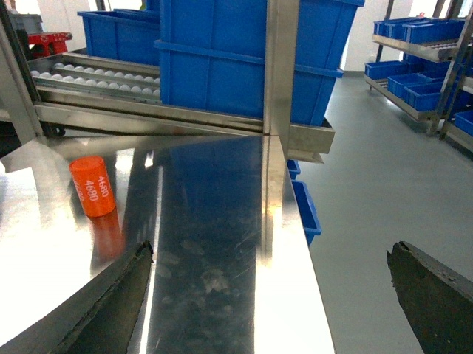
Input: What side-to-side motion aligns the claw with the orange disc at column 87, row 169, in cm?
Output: 23.1 to the left
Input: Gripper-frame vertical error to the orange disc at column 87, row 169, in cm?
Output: 12.2 down
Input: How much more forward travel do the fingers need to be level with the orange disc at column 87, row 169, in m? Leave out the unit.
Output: 0.288
